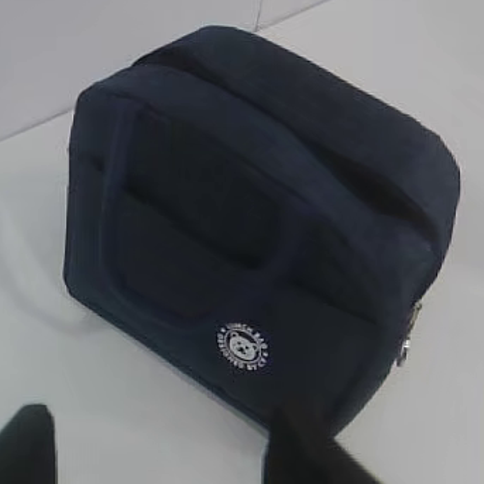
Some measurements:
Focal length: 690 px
Operator: Determine the physical width of the bag at (261,213). Use mm.
Robot: 216 mm.
Operator: From the camera, how far is the round white logo? Use mm.
Robot: 420 mm.
